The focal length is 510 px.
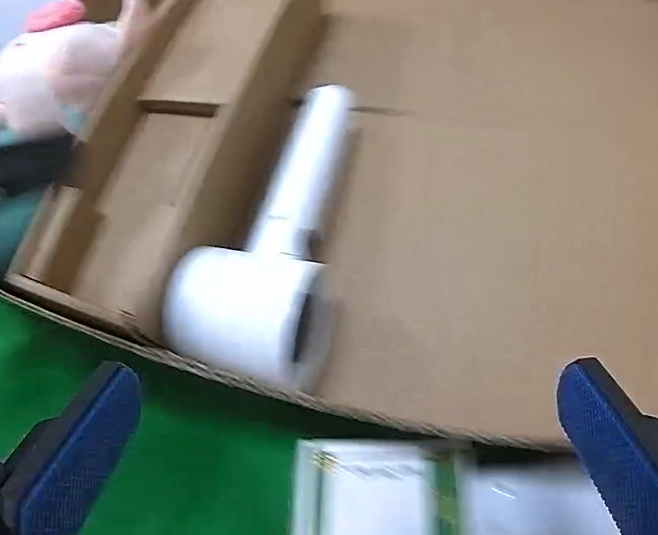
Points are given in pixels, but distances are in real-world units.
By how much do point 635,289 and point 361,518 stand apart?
0.172m

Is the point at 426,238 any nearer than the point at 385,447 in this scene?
No

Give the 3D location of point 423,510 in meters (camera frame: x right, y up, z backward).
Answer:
(0.033, -0.087, -0.164)

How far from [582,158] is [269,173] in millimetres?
178

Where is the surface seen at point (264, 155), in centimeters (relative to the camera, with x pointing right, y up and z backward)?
(-3.5, 6.0, -26.9)

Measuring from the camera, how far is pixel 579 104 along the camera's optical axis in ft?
0.890

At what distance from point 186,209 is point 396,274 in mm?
106

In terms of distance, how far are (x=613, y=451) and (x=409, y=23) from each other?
316 millimetres

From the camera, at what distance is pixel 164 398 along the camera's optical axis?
0.237 metres

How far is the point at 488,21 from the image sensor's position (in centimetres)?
31.0

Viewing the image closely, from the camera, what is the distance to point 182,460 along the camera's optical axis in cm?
21.5

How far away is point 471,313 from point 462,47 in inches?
7.18

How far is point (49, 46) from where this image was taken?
0.725ft

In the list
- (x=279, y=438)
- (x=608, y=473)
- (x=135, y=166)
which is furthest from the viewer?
(x=135, y=166)

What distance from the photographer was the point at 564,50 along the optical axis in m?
0.290

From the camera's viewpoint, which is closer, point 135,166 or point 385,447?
point 385,447

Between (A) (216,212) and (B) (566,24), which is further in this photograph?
(B) (566,24)

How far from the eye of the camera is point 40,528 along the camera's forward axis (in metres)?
0.065

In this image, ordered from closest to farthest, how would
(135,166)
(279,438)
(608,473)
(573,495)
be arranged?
1. (608,473)
2. (573,495)
3. (279,438)
4. (135,166)

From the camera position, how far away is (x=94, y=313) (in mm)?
191

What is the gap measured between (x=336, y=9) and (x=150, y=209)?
0.209 meters

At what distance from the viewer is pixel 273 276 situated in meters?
0.203

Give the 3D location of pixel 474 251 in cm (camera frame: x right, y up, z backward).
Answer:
(7.2, 0.7, -24.6)
